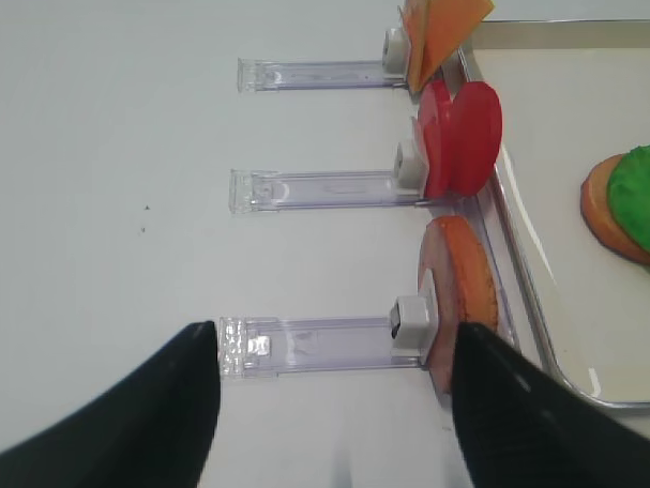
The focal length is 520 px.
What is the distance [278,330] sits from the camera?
13.44 inches

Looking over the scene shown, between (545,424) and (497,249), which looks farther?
(497,249)

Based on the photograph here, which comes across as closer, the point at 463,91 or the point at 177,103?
the point at 463,91

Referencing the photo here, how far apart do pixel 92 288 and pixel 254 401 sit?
137 millimetres

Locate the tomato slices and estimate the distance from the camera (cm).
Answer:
(458, 138), 34.6 cm

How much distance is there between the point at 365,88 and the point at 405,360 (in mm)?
259

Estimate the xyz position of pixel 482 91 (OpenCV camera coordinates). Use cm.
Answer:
(10.6, -10.3, 35.0)

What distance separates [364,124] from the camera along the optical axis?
1.467 ft

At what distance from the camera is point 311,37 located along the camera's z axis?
0.514 metres

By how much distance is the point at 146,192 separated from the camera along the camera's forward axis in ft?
1.323

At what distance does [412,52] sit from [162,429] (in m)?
0.420

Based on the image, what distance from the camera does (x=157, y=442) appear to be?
0.280 feet

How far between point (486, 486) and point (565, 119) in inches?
16.64

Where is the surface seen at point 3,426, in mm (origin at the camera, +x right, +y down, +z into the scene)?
(-183, 104, 308)

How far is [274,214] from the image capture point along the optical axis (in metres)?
0.393

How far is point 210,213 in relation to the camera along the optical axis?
0.393 metres

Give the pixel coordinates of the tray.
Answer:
(545, 342)

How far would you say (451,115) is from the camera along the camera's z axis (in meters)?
0.344

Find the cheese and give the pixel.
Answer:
[442,27]

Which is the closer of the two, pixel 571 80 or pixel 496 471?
pixel 496 471

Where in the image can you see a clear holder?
[310, 345]
